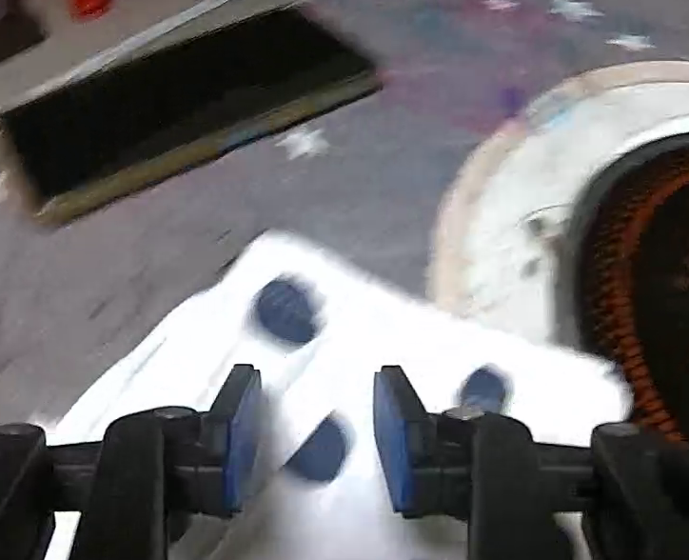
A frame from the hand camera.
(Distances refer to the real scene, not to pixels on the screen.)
> What's the as-the-crow-flies distance from the spot at pixel (63, 41) to the spot at pixel (426, 174)?
153.2 centimetres
> depth from camera for the spot at pixel (63, 41)
152.6 centimetres
> farther from camera: the spot at pixel (49, 422) or the spot at pixel (426, 174)?
the spot at pixel (426, 174)
> Tell me the distance from the viewpoint to the spot at pixel (541, 266).
24.2 centimetres
> How far off is the spot at pixel (309, 82) from whoever took this picture?
29.1 centimetres
> How far do you reckon the spot at pixel (541, 266) is from the spot at pixel (121, 150)?
16.4 centimetres
> What's the camera's distance to the spot at pixel (13, 207)?
25.2 centimetres
> Any idea how far the spot at pixel (309, 82) is from the spot at pixel (49, 422)?
17.5 centimetres
